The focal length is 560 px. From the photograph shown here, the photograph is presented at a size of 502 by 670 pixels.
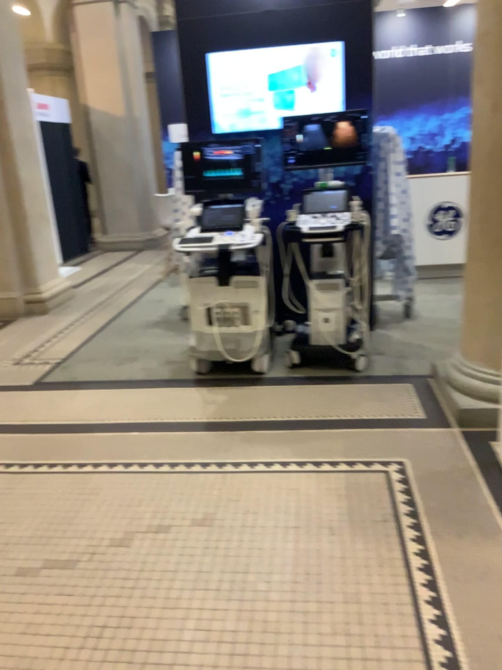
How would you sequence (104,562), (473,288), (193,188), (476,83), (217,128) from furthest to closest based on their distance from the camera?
(217,128) → (193,188) → (473,288) → (476,83) → (104,562)

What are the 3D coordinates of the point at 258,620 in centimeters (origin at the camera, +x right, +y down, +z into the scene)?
(3, 95, 182)

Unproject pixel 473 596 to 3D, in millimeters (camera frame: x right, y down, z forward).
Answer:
(743, 894, 1865)

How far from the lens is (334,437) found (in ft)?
9.68

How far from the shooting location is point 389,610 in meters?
1.83

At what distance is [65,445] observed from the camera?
307 centimetres

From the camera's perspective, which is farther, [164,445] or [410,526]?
[164,445]

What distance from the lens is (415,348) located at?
4062mm

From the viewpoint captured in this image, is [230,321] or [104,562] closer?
[104,562]

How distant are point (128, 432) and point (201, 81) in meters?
2.60

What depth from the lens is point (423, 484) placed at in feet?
8.17

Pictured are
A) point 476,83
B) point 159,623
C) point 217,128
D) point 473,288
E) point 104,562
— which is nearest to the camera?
point 159,623

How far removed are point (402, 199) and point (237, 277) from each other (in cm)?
152

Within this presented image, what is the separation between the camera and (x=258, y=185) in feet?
12.4

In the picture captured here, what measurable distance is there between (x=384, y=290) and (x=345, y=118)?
144 centimetres

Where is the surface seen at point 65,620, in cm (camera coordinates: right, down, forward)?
(-62, 98, 188)

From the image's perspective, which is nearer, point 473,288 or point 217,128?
point 473,288

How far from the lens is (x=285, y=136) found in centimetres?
402

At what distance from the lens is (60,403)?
3.61 meters

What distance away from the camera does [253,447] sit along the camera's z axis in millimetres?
2910

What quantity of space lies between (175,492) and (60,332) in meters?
2.81

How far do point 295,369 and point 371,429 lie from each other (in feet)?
3.05

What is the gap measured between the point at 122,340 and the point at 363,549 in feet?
10.0
